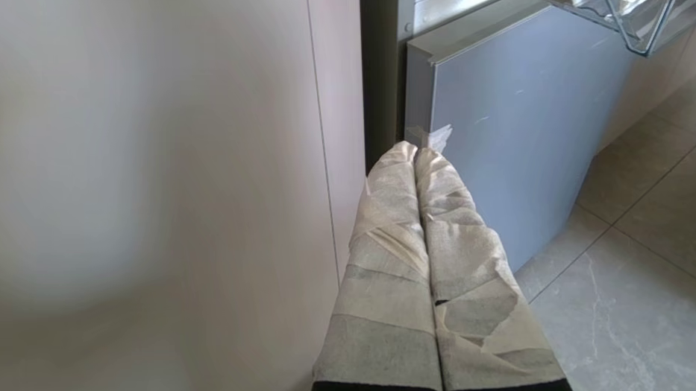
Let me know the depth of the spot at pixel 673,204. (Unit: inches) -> 55.1 in
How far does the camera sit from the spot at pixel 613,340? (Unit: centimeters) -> 112.4 cm
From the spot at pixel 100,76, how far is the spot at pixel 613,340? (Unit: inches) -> 46.3 in
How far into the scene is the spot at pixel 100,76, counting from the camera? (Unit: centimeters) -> 39.6 cm
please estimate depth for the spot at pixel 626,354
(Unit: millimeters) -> 1101 mm
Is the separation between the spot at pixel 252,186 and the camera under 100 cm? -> yes
